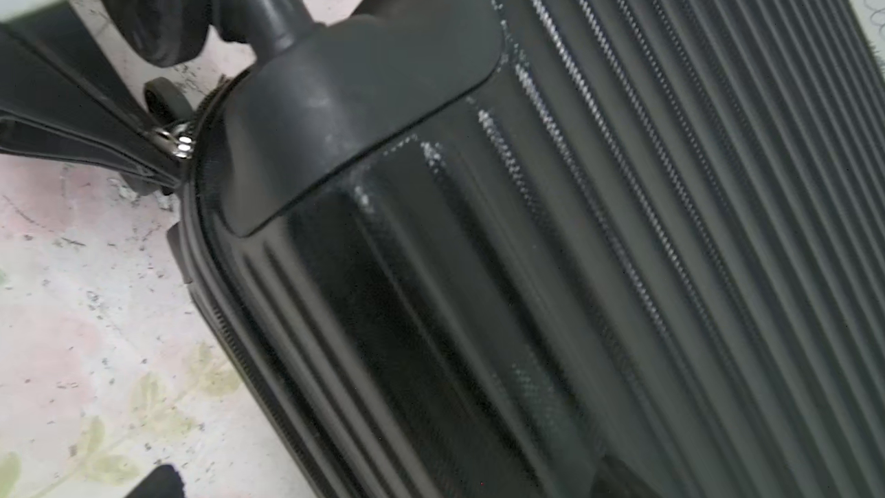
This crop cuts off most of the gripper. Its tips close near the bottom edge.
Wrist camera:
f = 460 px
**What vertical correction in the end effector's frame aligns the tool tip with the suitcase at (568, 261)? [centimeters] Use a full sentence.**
The gripper's vertical error to the suitcase at (568, 261), expressed in its own frame, is 2.8 centimeters up.

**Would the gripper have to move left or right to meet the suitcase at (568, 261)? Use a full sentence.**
With the gripper as reference, the suitcase at (568, 261) sits to the right.

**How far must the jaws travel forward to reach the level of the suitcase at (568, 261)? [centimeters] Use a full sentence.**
For the fingertips to be even with the suitcase at (568, 261), the arm must advance 3.8 centimeters.

